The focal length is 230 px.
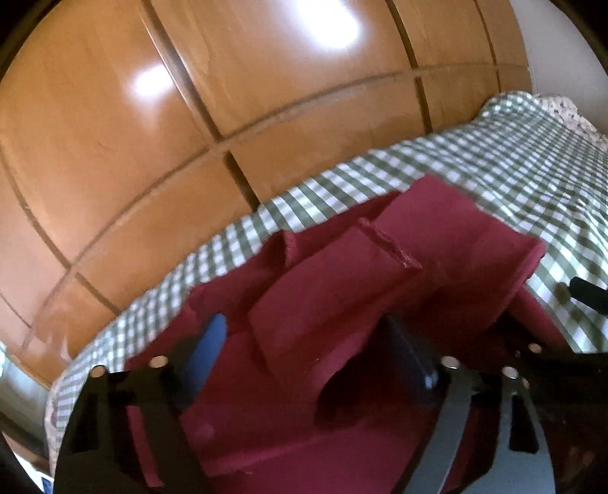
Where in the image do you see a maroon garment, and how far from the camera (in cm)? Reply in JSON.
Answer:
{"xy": [342, 274], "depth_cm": 16.2}

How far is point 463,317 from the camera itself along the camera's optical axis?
11.7cm

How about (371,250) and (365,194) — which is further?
(365,194)

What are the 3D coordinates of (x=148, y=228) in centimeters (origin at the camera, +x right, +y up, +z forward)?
(-24.8, 4.5, 31.3)

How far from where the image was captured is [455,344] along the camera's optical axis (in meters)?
0.112

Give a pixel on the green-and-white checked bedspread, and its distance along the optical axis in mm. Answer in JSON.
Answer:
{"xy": [494, 182], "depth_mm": 228}

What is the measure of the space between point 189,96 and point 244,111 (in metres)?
0.084

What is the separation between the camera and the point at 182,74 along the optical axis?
0.214 meters

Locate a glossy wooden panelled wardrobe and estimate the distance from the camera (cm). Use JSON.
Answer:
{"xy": [190, 114], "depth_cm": 25.3}

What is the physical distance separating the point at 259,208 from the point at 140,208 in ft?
0.632

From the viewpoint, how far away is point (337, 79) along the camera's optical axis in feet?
0.956

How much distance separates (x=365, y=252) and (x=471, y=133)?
37.4 cm

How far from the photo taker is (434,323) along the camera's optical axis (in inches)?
4.99

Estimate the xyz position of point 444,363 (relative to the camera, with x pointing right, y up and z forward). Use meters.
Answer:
(0.047, -0.037, 0.065)

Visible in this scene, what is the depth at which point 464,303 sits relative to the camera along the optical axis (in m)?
0.124

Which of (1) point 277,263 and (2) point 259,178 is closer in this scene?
(1) point 277,263

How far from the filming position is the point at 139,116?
0.221 meters

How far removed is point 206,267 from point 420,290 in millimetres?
280

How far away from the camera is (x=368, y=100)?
1.077 ft
